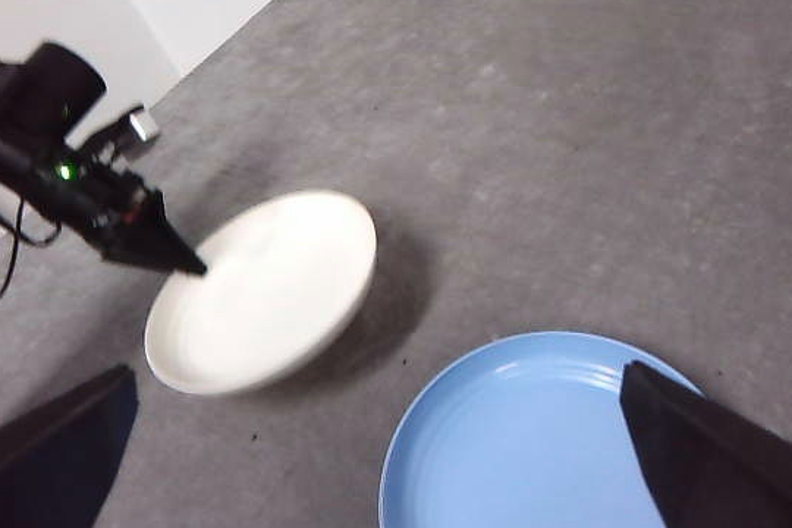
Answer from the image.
Operator: Operator question: is the white plate near (283, 285) to the gripper's left in this view? (yes/no)
Robot: yes
Operator: Tell the distance of the fingers tips to the blue plate near (511, 473). (Unit: cm) Leave out the unit.
Robot: 30.9
Operator: How deep is the white plate near (283, 285) relative to the fingertips, in the gripper's pointing direction? (Unit: cm) Leave out the unit.
Robot: 37.7
